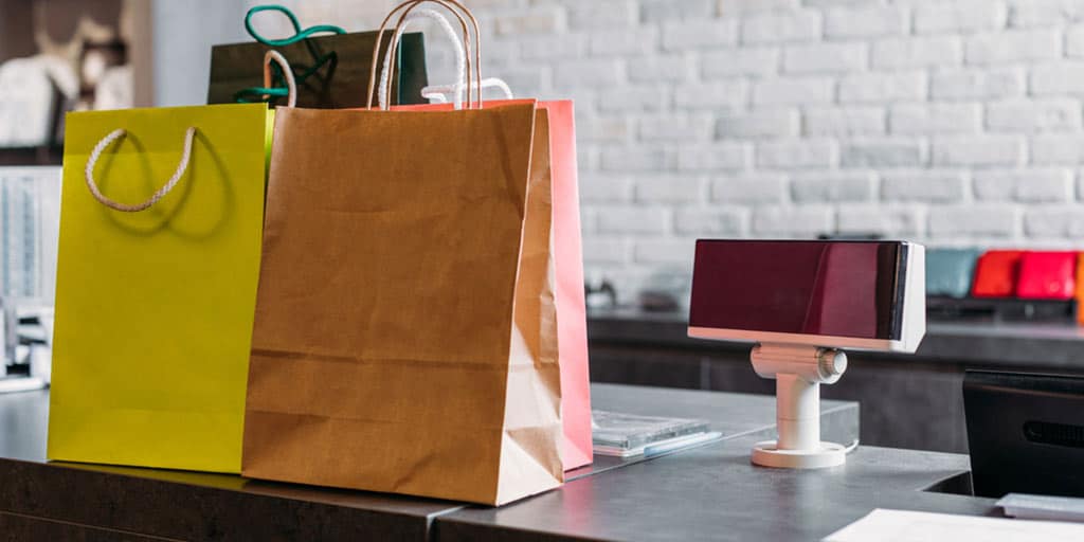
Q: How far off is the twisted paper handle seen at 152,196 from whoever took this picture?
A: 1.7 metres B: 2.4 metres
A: A
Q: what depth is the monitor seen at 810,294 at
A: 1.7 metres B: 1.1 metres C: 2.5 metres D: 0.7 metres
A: A
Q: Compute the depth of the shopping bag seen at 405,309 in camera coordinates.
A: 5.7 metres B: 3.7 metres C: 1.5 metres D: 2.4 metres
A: C
